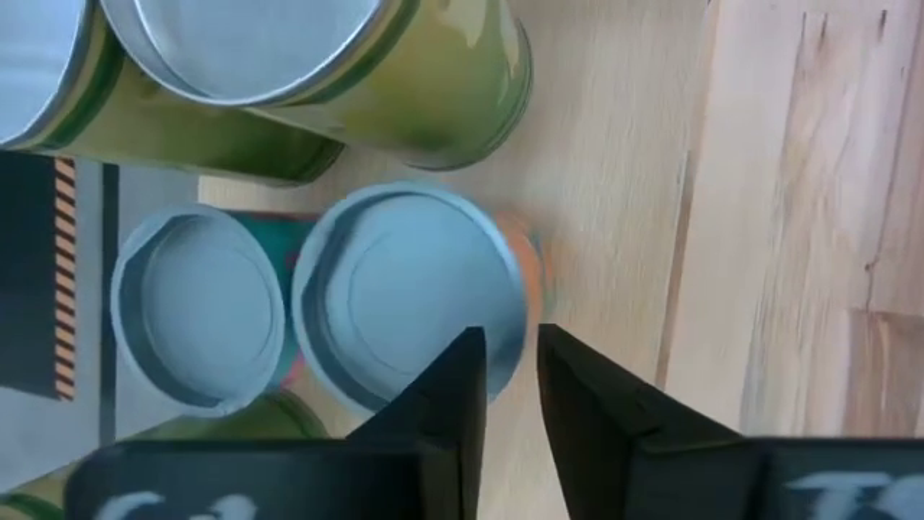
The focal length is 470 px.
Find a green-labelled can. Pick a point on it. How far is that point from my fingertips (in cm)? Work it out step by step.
Where the fingertips would meet: at (510, 346), depth ≈ 11.0 cm
Green-labelled can: at (207, 341), depth ≈ 14.0 cm
Ahead = object depth − fingertip depth = 14.0 − 11.0 = 3.0 cm
Right of the fingertips ≈ -8.8 cm
Down from the fingertips ≈ 0.4 cm
Distance = √(ahead² + right² + down²) = √(3.0² + (-8.8)² + 0.4²) = 9.3 cm
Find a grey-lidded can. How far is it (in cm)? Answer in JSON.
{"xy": [422, 267], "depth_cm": 11.4}
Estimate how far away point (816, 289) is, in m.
0.27
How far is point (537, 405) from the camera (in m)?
0.17
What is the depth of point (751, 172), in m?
0.27
